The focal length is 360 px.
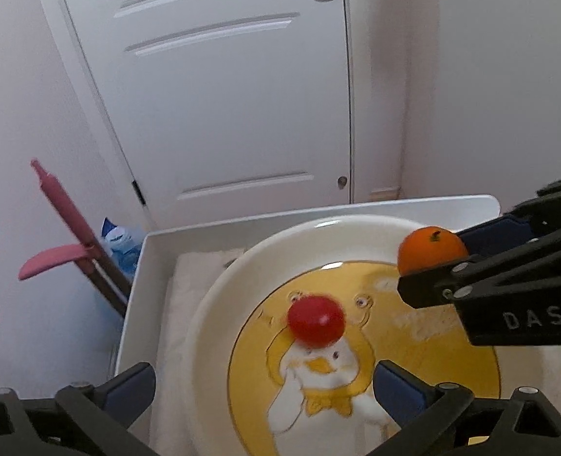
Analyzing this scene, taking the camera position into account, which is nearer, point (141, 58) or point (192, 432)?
point (192, 432)

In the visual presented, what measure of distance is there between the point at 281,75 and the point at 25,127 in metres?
0.71

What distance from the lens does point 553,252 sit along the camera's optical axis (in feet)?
0.30

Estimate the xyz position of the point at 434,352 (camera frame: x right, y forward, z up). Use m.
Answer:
(0.093, 0.193, -0.071)

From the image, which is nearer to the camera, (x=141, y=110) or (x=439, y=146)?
(x=439, y=146)

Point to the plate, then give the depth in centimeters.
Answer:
(219, 296), 20.7 centimeters

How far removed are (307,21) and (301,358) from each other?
0.97 meters

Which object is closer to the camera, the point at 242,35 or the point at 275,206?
the point at 242,35

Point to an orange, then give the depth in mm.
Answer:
(429, 249), 163 mm

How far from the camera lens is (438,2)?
2.311ft

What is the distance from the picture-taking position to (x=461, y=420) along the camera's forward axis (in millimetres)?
75

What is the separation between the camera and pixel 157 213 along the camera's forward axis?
1315 mm

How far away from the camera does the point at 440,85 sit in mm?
830

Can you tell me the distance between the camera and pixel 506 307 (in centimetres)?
8.7

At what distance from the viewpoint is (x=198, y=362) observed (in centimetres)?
17.6

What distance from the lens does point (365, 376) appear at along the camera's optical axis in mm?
188

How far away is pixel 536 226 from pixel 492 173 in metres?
0.63

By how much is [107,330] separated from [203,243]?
0.87m

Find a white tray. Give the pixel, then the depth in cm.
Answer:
(152, 258), 23.9 cm

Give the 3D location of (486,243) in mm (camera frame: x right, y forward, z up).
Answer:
(106, 165, -5)
